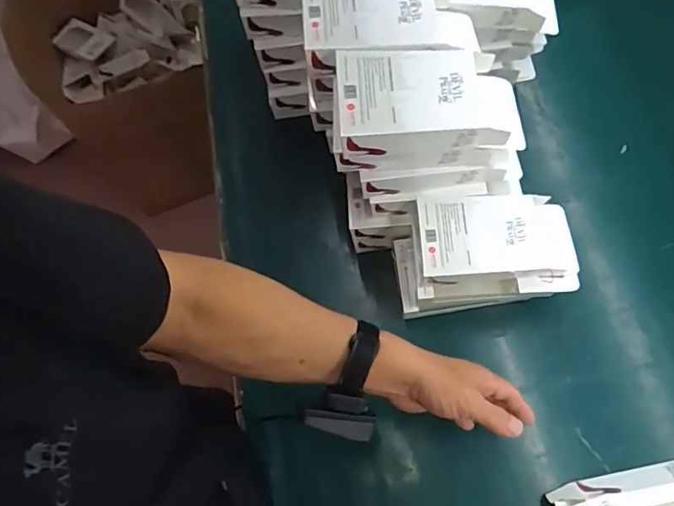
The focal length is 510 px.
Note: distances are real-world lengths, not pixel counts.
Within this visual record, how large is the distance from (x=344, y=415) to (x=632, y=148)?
0.595m

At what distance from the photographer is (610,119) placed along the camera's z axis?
29.28 inches

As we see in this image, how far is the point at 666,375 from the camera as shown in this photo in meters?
0.573

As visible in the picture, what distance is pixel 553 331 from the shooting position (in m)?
0.619

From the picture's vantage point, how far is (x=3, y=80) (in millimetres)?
1622

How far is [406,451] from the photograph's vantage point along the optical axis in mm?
574

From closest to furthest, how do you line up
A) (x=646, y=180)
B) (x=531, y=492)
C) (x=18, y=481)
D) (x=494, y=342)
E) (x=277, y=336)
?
(x=18, y=481)
(x=277, y=336)
(x=531, y=492)
(x=494, y=342)
(x=646, y=180)

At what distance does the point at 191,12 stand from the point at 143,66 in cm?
21.6

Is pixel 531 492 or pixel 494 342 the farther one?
pixel 494 342

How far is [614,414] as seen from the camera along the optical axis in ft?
1.858

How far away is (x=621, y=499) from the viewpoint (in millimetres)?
489

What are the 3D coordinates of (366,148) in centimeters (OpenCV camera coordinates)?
(3.1, -9.8, 50.2)

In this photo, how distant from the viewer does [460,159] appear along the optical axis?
1.751 ft

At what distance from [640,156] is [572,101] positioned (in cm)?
13.2

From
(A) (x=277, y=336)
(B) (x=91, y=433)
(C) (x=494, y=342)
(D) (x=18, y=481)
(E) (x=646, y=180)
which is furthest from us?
(E) (x=646, y=180)

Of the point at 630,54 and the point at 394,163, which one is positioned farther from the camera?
the point at 630,54

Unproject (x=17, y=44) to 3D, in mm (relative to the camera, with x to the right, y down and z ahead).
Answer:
(-906, -593, 1667)

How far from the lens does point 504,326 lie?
2.092 feet

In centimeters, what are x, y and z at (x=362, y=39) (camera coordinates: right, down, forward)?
(2.8, -21.0, 52.7)

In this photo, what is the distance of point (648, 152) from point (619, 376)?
36.5cm

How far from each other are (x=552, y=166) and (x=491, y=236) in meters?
0.233

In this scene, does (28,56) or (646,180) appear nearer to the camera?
(646,180)

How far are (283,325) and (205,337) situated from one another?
0.210ft
